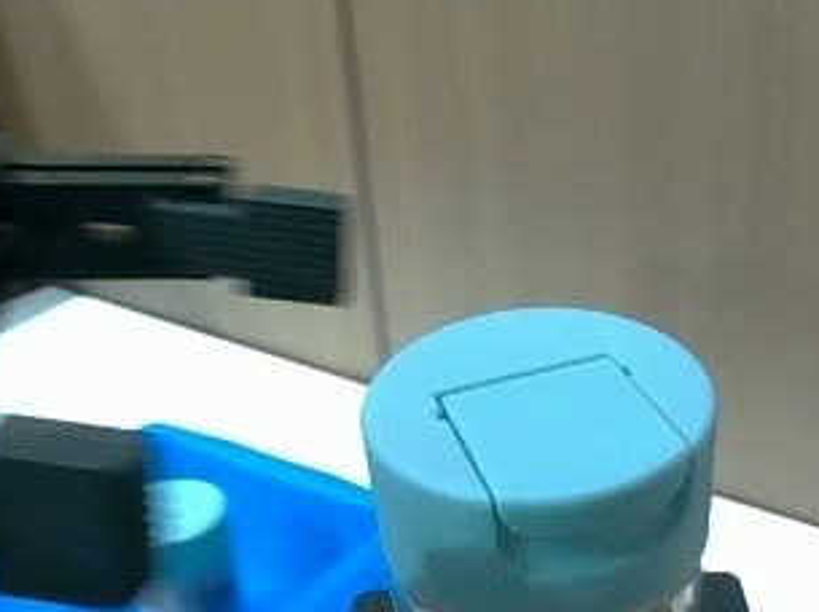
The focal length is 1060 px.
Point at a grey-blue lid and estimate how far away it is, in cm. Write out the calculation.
Pixel: (538, 438)
Edges: (371, 471), (710, 471)
Size in the image = 710 - 371 = 339 px
True size ≈ 4.0 cm
Distance = focal length · true size / size in the image = 1060 · 4.0 / 339 = 12.5 cm
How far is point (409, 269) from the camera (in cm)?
65.9
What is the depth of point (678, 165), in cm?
53.0
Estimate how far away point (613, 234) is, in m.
0.56
